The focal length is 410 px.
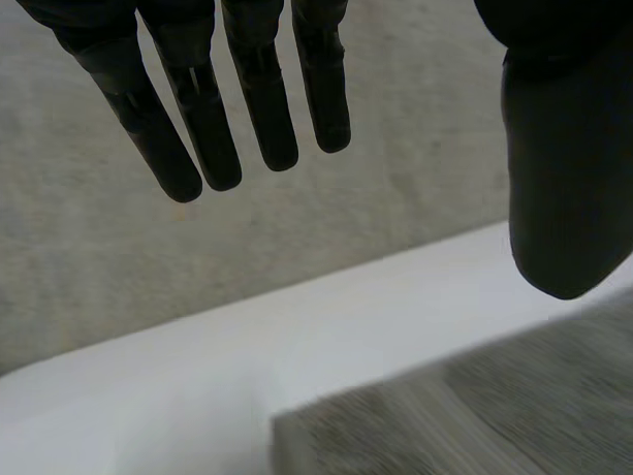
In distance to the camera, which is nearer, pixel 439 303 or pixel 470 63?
pixel 439 303

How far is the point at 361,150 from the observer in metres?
0.598

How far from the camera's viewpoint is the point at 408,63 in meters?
0.606

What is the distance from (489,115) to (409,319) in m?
0.435

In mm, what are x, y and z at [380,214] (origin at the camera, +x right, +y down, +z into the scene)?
(98, -35, 620)

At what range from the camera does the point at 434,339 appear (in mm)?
341

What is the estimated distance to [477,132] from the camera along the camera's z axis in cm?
65.7

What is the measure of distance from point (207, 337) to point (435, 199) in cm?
40.6

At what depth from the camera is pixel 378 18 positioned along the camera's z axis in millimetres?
582

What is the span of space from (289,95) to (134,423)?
1.420ft

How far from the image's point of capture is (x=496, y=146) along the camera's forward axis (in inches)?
26.43

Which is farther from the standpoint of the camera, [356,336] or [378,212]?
[378,212]

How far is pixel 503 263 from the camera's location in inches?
19.17

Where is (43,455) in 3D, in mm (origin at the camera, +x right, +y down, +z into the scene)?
(-193, 155, 284)

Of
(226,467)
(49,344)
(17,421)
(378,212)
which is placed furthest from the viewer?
(378,212)

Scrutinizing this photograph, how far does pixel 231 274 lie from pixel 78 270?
18.8cm

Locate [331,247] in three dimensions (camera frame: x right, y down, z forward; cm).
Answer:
(2.3, 1.5, 60.1)

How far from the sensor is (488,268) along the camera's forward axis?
1.581ft

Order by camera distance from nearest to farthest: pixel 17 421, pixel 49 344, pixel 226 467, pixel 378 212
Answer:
pixel 226 467 < pixel 17 421 < pixel 49 344 < pixel 378 212

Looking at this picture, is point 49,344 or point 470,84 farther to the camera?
point 470,84

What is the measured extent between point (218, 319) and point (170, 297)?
84 millimetres

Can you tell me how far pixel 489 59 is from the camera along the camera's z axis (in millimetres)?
648

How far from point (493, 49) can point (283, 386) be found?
0.619m
